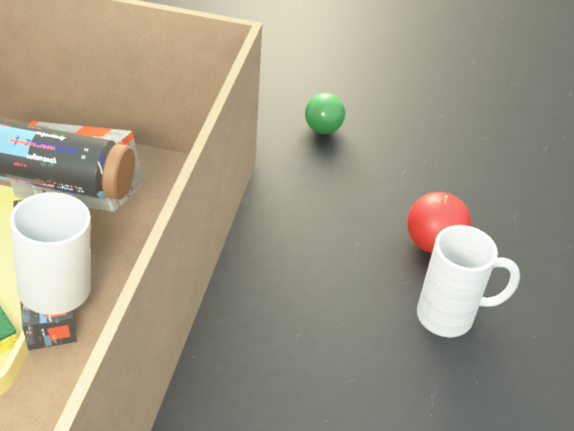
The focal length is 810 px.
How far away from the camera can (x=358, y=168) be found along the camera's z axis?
1.121 meters

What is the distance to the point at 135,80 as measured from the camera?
1.048m

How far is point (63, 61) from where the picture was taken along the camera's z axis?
3.455 ft

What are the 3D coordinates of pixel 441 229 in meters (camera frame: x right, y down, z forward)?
(0.184, 0.017, 0.964)

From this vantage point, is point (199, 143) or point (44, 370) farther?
point (44, 370)

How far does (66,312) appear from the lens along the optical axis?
0.851m

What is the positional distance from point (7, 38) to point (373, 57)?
1.869 feet

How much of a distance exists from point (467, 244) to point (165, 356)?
1.155 ft

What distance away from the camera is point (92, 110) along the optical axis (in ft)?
3.609

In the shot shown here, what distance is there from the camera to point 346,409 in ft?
2.777

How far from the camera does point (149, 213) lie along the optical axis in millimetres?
1028

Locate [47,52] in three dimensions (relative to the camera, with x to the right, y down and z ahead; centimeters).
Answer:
(-30.8, -20.9, 104.9)

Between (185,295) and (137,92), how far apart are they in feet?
1.105

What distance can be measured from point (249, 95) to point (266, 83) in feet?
0.923

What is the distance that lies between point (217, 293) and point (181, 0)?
0.659m

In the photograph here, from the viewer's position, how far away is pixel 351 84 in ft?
4.136

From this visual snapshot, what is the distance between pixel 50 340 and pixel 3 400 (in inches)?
3.01

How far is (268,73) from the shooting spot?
4.161ft

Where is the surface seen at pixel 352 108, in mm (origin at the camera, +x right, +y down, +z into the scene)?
(98, -161, 1218)
